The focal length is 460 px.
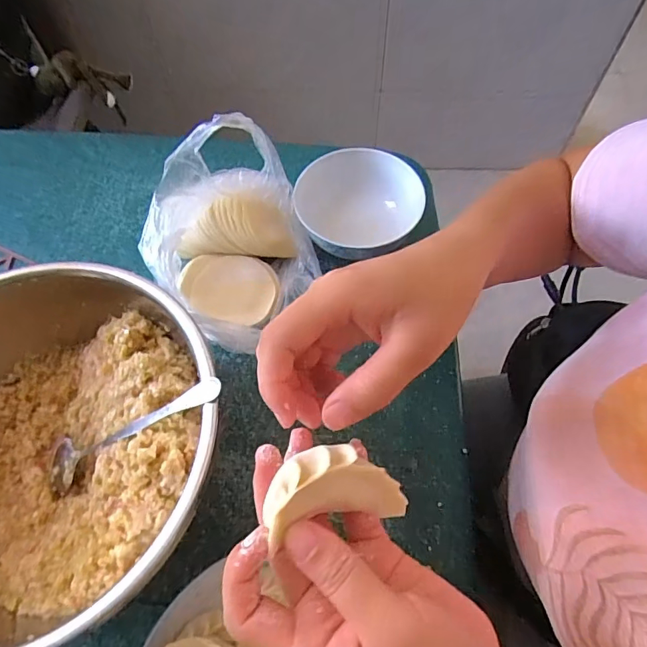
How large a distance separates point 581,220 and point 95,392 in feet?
1.23

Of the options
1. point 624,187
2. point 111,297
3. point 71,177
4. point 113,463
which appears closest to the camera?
point 624,187

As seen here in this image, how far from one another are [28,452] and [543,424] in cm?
38.4

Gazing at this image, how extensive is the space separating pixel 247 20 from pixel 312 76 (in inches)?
10.47

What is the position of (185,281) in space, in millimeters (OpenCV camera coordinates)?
(-133, -40, 444)

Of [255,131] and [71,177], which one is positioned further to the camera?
[71,177]

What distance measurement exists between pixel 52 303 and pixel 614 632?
0.42 m

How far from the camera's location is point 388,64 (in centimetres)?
125.6

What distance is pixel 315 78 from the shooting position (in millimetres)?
1380

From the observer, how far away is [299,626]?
0.19m

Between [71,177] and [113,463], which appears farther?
[71,177]

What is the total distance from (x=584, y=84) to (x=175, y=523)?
5.459 ft

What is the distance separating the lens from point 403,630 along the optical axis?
0.17 meters

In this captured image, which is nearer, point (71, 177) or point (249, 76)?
point (71, 177)

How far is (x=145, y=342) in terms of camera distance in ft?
1.20

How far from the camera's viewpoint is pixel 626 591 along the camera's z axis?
0.22 meters

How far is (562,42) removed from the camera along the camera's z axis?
4.054 feet

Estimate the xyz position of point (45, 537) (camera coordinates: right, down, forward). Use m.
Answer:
(-0.199, 0.153, 0.329)

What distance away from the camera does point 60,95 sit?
39.70 inches

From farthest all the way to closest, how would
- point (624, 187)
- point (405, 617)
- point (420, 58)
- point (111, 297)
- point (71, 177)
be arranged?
point (420, 58) > point (71, 177) > point (111, 297) > point (624, 187) > point (405, 617)

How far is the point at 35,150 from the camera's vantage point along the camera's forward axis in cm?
56.6

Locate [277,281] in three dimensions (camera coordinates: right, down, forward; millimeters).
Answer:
(-45, -42, 457)

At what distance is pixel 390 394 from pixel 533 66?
147.9 centimetres
